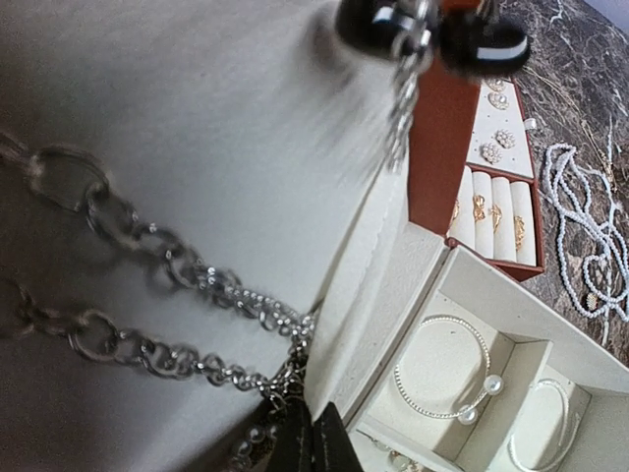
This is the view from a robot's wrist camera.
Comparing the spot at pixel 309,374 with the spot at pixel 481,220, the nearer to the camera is the spot at pixel 309,374.
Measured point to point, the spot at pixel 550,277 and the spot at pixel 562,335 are 7 centimeters apart.
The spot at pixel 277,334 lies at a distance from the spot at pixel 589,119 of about 36 centimeters.
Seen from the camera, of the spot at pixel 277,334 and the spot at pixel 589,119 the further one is the spot at pixel 589,119.
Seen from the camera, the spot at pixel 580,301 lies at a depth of 18 centimeters.
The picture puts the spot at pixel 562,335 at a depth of 13 centimeters.
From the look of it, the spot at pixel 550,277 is 19 centimeters from the camera.
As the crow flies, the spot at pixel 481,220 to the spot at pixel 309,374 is 15 centimeters.
